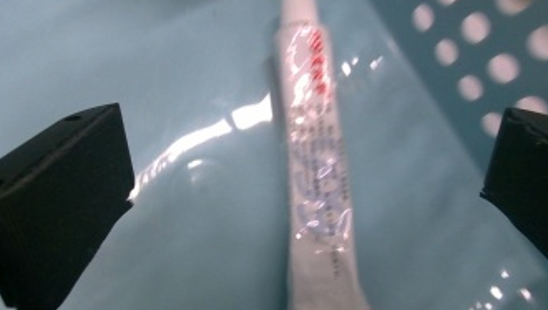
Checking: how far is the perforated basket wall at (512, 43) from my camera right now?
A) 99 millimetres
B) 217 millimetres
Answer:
A)
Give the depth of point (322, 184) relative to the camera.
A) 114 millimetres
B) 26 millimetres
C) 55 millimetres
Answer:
A)
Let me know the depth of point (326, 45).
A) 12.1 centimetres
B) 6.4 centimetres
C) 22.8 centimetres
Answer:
A)
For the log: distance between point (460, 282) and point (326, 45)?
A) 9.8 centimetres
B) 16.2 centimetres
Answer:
A)
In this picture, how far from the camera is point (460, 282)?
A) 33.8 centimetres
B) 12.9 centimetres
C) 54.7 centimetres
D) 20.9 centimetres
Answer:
B)
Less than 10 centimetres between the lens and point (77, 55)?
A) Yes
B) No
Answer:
B)
